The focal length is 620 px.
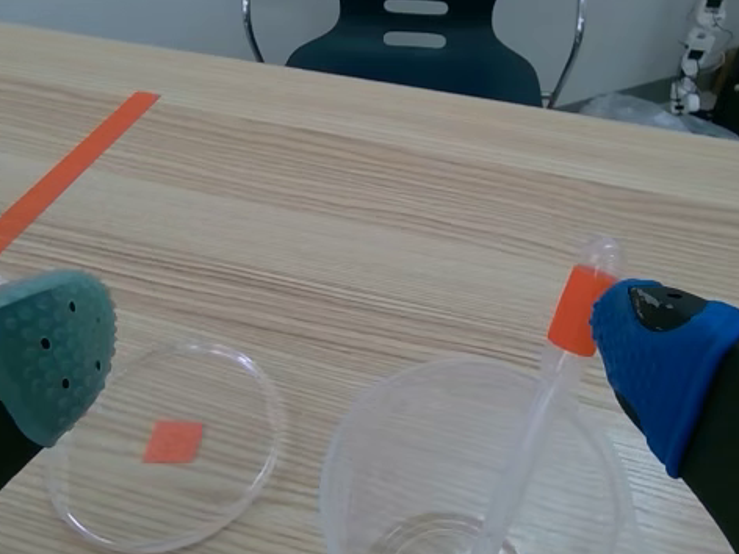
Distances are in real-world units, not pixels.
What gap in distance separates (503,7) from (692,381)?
1.307 meters

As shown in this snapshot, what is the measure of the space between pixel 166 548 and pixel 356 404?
91mm

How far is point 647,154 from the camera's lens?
387 mm

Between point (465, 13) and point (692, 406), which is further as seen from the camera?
point (465, 13)

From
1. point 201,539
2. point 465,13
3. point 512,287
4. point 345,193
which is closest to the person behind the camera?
point 201,539

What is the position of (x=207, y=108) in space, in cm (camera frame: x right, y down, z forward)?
(-11.1, -11.6, 43.0)

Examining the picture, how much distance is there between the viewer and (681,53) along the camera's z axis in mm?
1538

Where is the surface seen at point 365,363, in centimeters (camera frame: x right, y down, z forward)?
(-0.1, 4.0, 28.5)

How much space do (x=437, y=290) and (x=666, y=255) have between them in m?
0.130

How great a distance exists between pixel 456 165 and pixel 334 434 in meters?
0.197

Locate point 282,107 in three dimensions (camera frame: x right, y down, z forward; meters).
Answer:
(-0.060, -0.118, 0.430)

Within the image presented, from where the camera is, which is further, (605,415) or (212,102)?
(212,102)

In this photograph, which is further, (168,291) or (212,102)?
(212,102)

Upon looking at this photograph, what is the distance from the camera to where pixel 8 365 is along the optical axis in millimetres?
91

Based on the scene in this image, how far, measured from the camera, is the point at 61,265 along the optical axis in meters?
0.331

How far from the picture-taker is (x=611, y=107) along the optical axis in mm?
1456

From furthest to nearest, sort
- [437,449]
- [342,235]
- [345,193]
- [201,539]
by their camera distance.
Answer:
[345,193], [342,235], [437,449], [201,539]

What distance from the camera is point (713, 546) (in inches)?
8.78

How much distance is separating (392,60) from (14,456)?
1.019 meters

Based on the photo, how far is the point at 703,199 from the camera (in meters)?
0.358

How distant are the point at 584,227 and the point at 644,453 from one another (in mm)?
139

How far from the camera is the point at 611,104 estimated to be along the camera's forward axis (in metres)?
1.467

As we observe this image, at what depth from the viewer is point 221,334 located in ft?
0.980
